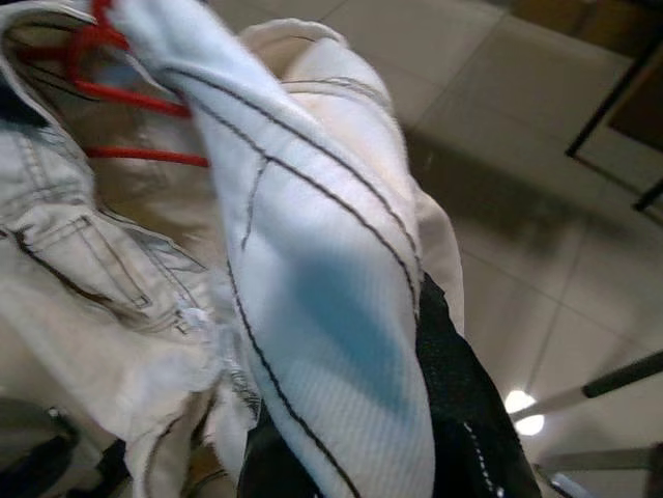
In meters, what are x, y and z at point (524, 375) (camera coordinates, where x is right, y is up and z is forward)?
(0.429, -0.277, 0.891)

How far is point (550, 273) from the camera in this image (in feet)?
3.270

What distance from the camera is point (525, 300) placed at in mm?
964

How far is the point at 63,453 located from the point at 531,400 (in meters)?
0.843

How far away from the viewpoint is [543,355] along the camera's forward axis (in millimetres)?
910

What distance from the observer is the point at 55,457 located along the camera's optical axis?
49.0cm

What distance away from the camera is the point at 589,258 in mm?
1016

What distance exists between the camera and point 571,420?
84.7 centimetres

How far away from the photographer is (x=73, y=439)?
521 mm

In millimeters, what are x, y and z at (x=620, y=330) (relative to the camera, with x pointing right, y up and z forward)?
(673, -189, 936)

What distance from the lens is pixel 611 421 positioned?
0.847 metres

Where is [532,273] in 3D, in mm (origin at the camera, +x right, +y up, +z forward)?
(499, -61, 996)

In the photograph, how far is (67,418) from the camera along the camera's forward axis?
0.540m
